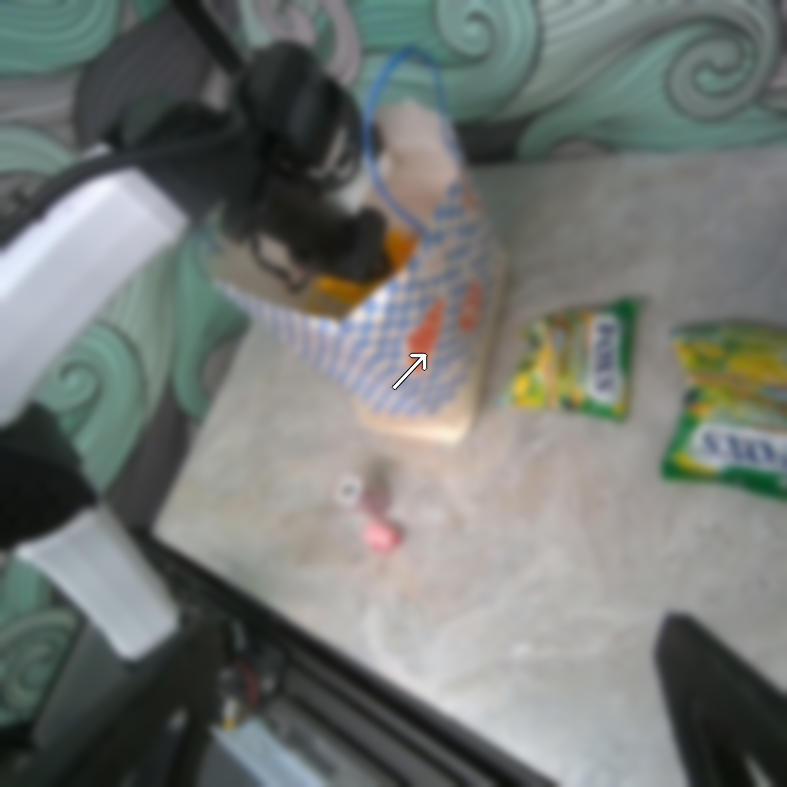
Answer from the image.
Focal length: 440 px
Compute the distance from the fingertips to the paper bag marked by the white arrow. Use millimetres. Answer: 331 mm.
